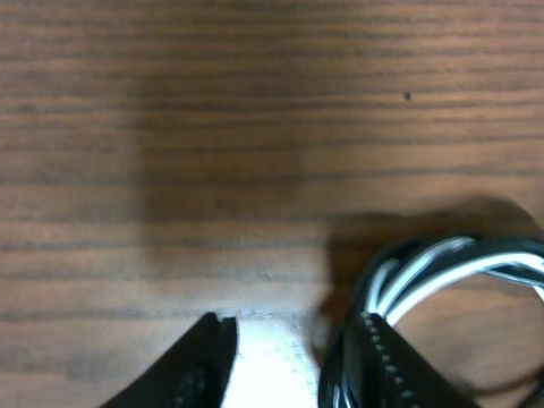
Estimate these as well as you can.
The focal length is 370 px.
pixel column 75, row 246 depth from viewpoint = 13.2 centimetres
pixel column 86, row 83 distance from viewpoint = 12.8 centimetres
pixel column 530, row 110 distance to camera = 14.7 centimetres
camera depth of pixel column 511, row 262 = 12.8 centimetres
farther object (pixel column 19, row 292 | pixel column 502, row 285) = pixel column 502, row 285
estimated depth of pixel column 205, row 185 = 13.5 centimetres
